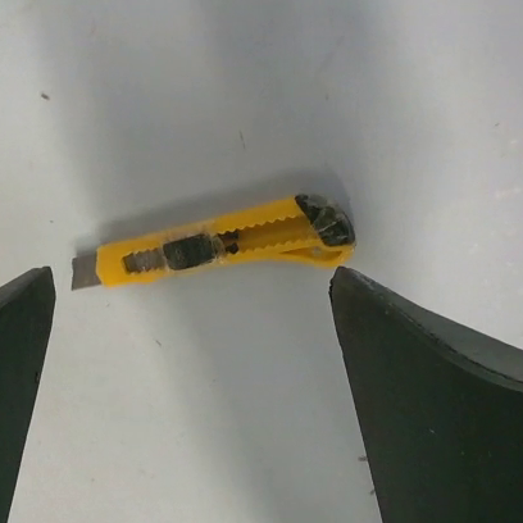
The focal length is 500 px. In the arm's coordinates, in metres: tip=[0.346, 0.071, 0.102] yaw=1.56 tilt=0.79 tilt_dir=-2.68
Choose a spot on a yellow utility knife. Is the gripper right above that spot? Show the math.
Yellow utility knife: at (303, 227)
Where the gripper would land: (269, 229)
Offset right in the picture ≈ 0.015 m
Offset up in the picture ≈ 0.003 m
Picture right, in the arm's axes = (cos(yaw), sin(yaw)) = (cos(1.56), sin(1.56)) = (0.011, 1.000)
Picture up, in the arm's axes = (-sin(yaw), cos(yaw)) = (-1.000, 0.011)
Move = offset right · picture right + offset up · picture up = 0.015 · (0.011, 1.000) + 0.003 · (-1.000, 0.011) = (-0.003, 0.015) m
Target = tip + move = (0.346, 0.071) + (-0.003, 0.015) = (0.343, 0.086) m
Distance to move = √((-0.003)² + 0.015²) = 0.015 m
Lined up (within 0.02 m)? 0.015 < 0.02, so yes
